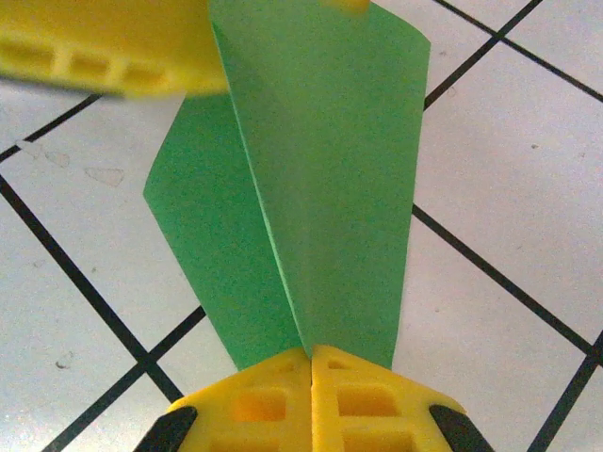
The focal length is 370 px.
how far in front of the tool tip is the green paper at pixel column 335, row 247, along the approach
To be level with the green paper at pixel column 335, row 247, the gripper must still advance 3.8 cm.
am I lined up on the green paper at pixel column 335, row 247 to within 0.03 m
yes
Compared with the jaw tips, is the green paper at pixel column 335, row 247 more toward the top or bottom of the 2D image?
The green paper at pixel column 335, row 247 is closer to the top edge than the jaw tips.
